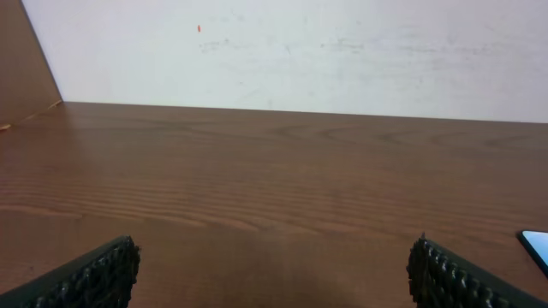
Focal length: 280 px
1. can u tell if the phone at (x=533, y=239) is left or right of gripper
For the phone at (x=533, y=239), it's right.
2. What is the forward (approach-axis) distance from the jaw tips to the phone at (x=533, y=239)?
16.2 centimeters.
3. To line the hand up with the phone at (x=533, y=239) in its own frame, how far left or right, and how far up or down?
Move 28.4 centimeters to the right and 14.5 centimeters down.
